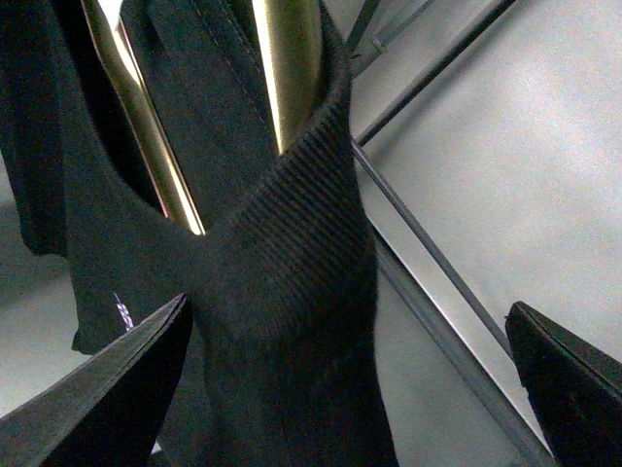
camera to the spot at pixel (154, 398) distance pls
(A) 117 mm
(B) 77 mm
B
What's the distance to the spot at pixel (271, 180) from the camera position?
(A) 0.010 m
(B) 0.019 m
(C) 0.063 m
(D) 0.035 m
C
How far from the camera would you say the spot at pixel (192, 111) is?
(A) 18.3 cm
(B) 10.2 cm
B
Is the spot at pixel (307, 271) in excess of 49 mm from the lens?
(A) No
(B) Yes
B
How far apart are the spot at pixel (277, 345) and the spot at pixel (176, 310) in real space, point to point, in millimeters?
23 mm.
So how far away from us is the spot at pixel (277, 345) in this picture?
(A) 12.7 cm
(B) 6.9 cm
B
